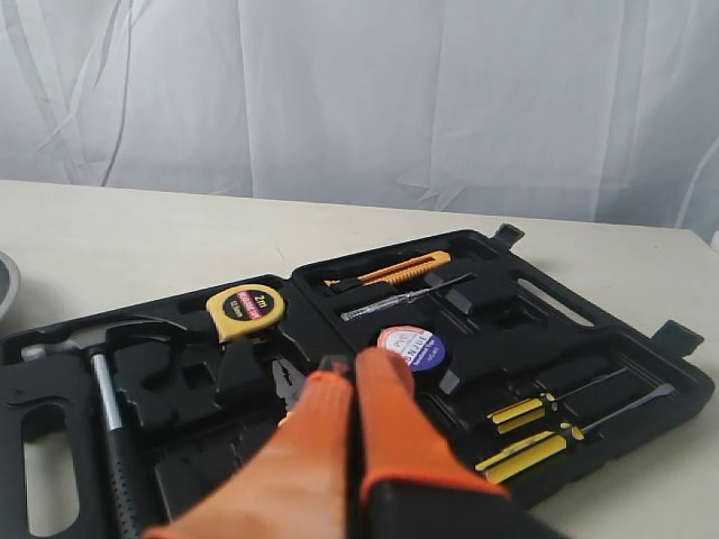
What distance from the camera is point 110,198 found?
70.7cm

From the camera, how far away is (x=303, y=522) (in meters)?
0.06

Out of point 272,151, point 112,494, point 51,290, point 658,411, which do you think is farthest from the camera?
point 272,151

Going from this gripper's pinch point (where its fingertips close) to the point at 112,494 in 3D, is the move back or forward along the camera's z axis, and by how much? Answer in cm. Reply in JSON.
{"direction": "forward", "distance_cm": 17.0}

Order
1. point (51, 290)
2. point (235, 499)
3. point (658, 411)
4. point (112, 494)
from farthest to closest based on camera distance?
point (51, 290)
point (658, 411)
point (112, 494)
point (235, 499)

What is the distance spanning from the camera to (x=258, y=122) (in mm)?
752

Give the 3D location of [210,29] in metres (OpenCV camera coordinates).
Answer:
(-0.185, -0.273, 0.701)

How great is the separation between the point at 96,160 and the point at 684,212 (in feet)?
2.70

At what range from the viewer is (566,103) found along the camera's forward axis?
27.01 inches

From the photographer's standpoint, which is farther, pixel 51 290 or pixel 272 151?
pixel 272 151

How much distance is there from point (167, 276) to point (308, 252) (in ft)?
0.48

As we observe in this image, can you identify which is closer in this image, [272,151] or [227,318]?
[227,318]

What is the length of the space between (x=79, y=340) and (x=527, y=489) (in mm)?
316

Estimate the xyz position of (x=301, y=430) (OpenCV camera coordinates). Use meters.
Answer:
(-0.009, 0.028, 0.085)

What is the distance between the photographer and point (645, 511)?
13.16 inches

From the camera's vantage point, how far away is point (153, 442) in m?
0.33

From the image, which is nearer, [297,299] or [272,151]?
[297,299]

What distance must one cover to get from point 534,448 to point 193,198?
0.53 metres

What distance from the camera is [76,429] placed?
0.33m

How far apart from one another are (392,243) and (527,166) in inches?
9.39

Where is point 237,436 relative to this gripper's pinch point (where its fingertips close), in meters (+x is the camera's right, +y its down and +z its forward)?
(-0.073, 0.083, 0.217)

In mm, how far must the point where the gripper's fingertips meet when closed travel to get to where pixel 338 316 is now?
336

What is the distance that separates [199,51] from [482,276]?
1.537 ft

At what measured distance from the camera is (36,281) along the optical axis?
524 mm

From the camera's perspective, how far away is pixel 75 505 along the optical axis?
0.31 meters

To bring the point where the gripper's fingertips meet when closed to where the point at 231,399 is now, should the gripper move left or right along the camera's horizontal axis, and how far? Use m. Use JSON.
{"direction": "left", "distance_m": 0.080}

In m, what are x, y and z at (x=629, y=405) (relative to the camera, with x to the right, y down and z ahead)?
(0.191, 0.112, 0.394)
